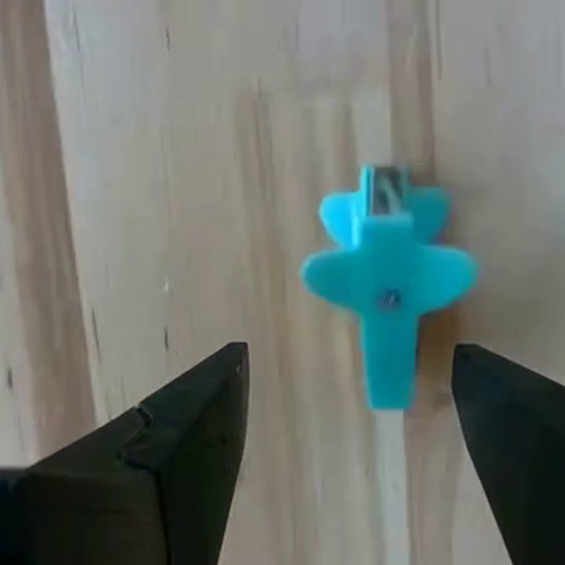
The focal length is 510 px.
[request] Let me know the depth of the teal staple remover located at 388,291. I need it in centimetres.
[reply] Roughly 10.3 centimeters.
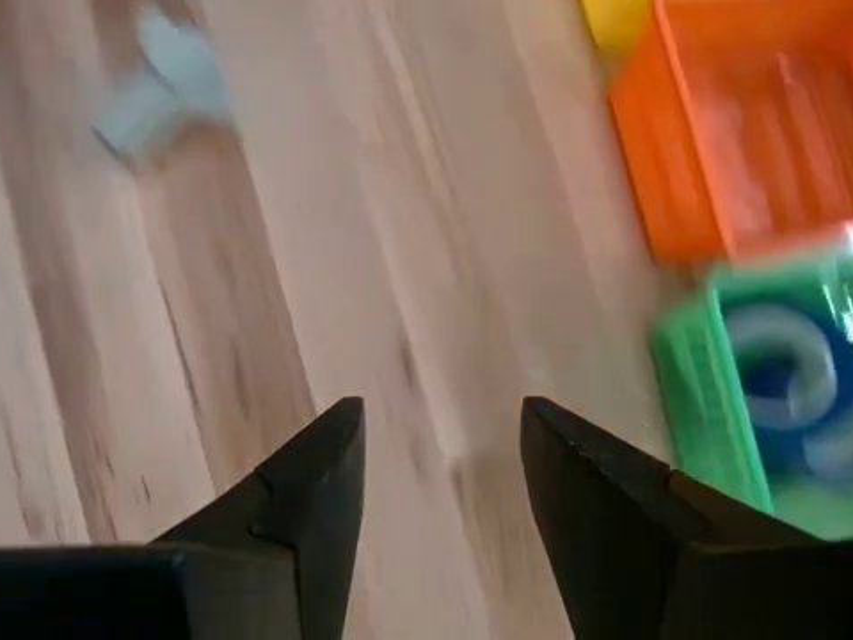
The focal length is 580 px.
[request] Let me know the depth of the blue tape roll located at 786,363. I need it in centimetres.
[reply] Roughly 23.4 centimeters.
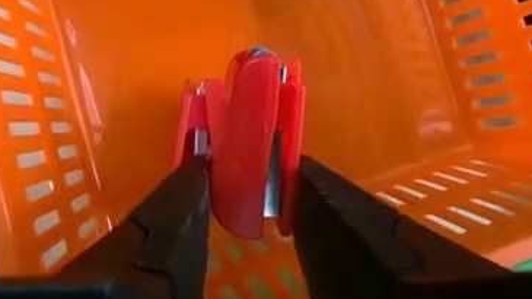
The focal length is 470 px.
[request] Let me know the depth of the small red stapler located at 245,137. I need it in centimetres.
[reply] Roughly 9.5 centimeters.
